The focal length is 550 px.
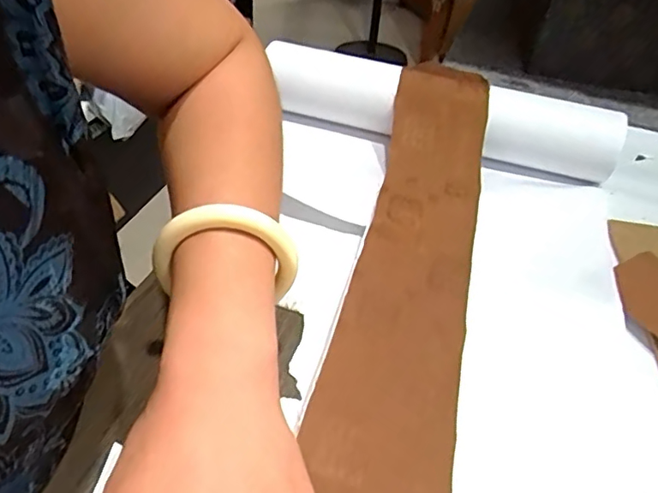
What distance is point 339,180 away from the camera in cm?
55.9

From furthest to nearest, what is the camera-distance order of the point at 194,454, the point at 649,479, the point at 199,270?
1. the point at 649,479
2. the point at 199,270
3. the point at 194,454

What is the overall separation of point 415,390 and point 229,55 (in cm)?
23.7

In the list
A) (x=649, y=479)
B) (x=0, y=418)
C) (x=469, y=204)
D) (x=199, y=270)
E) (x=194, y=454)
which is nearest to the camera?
(x=0, y=418)

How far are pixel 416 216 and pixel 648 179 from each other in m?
0.289

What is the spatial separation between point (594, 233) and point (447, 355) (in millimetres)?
207

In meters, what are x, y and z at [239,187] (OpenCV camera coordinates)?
(-0.054, -0.036, 0.326)

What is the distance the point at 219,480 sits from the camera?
0.222 meters

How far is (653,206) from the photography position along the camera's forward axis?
0.522 m

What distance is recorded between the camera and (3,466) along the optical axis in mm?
203

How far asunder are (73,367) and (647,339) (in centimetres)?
36.9

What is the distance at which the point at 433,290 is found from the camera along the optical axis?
0.401 m

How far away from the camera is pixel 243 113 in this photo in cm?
32.8

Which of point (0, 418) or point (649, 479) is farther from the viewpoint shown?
point (649, 479)

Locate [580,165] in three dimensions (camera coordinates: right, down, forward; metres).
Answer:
(0.242, -0.078, 0.525)

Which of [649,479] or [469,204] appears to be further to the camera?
[469,204]

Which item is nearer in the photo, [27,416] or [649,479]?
[27,416]

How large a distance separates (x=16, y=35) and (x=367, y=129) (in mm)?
393

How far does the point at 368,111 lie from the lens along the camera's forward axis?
54.2cm

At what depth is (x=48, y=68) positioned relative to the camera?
0.208 meters

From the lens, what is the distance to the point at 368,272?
16.27 inches

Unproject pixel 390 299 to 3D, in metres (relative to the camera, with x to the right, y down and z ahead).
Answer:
(0.044, 0.038, 0.391)

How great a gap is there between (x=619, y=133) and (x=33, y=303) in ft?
1.675
